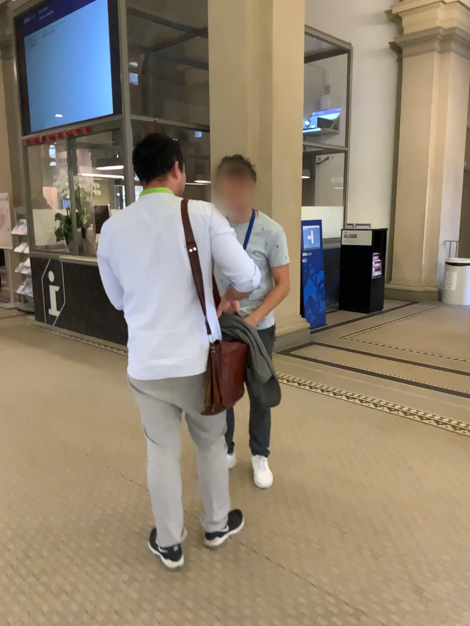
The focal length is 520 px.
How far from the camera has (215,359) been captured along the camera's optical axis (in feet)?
6.62

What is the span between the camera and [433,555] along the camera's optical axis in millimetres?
2305

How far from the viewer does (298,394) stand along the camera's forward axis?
4.36 m

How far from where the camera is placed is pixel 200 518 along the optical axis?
238 cm

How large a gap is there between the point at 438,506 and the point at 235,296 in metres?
1.58

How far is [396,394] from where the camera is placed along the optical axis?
4281 mm

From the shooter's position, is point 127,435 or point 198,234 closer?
point 198,234

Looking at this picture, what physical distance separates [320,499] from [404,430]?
1.12 metres

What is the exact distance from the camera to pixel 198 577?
2.16 metres

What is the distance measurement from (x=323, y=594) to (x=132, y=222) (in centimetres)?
165

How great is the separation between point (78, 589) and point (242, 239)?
1722 millimetres

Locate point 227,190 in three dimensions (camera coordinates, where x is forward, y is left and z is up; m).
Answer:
(2.54, 0.04, 0.59)

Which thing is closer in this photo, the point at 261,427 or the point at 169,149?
the point at 169,149

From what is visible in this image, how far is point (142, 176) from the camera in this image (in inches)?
79.5

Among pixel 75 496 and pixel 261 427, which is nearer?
pixel 261 427

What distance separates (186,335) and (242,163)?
1.01m

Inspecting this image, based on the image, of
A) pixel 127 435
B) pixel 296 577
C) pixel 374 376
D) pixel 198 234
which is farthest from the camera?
pixel 374 376

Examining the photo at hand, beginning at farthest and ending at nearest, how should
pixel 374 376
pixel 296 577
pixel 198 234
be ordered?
pixel 374 376 > pixel 296 577 > pixel 198 234

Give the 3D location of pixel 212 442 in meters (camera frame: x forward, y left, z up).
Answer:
(2.27, 0.10, -0.58)

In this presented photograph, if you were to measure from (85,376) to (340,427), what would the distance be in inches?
95.9

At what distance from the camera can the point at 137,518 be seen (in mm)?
2586

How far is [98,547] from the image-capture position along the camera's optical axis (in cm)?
236

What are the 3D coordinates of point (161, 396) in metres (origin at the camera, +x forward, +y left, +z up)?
(2.09, 0.30, -0.34)
